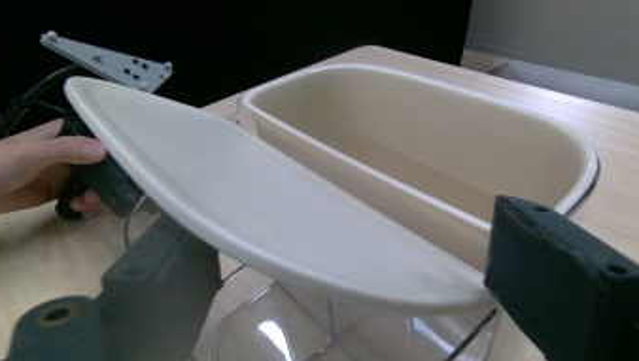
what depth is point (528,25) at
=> The depth is 166.7 centimetres.
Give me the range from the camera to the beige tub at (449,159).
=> Looks like 21.3 centimetres.
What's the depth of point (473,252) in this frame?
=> Around 12.5 centimetres.
